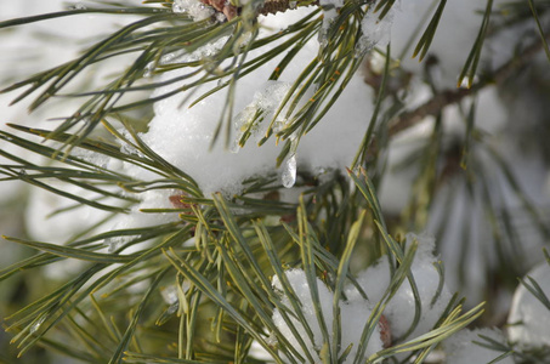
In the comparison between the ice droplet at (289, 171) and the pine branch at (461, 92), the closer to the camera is the ice droplet.
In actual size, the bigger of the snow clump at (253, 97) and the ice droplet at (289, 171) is the snow clump.
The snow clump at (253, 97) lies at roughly 0.339 m from the camera.
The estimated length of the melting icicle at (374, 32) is 0.019 m.
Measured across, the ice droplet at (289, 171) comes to 0.004 m.
